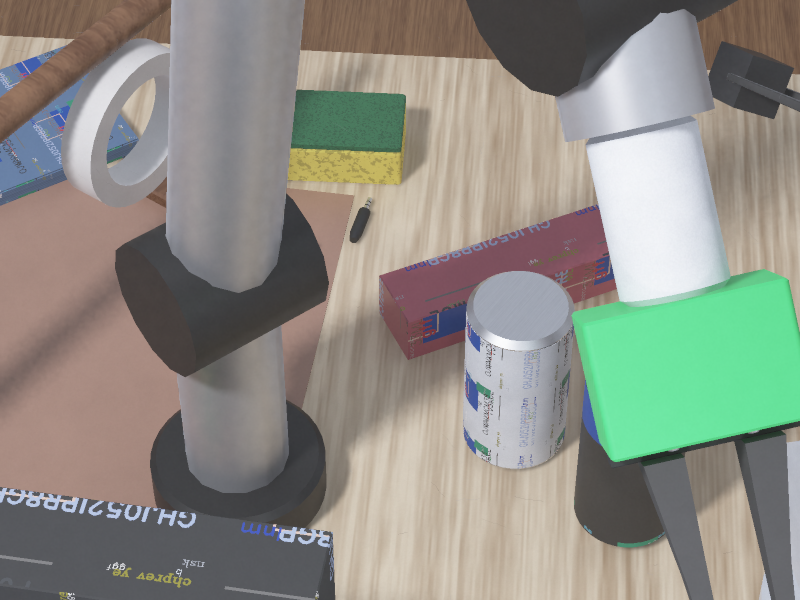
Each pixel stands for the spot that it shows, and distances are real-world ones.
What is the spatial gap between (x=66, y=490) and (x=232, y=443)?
0.142m

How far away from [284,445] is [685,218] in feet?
1.620

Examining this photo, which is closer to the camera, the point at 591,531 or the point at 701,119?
the point at 591,531

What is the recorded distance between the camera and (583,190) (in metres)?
1.562

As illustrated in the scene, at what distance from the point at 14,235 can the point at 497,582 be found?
44.4 cm

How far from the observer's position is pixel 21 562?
1.006 meters

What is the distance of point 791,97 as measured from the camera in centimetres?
132.7

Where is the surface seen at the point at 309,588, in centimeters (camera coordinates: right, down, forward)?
(-4.1, 13.2, 99.5)

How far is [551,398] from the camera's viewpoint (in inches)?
52.89

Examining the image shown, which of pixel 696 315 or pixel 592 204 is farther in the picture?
pixel 592 204

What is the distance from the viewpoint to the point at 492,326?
1.308 metres

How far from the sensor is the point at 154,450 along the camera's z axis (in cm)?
135.6

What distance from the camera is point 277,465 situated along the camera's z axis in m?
1.333

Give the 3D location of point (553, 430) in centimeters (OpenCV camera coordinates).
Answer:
(9.7, 8.2, 137.0)

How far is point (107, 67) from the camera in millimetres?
1339

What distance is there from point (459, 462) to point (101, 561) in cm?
42.6

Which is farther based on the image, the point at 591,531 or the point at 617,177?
the point at 591,531
